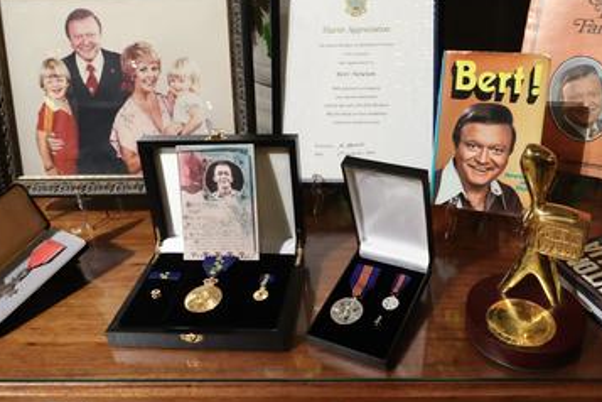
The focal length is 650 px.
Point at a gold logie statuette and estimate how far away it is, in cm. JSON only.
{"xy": [538, 257], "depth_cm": 67.3}
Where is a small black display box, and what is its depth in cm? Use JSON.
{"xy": [240, 279], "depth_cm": 79.5}
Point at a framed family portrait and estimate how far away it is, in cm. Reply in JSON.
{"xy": [107, 68], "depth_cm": 88.5}
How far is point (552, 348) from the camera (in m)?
0.659
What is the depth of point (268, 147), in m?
0.777
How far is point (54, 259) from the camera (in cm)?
84.6
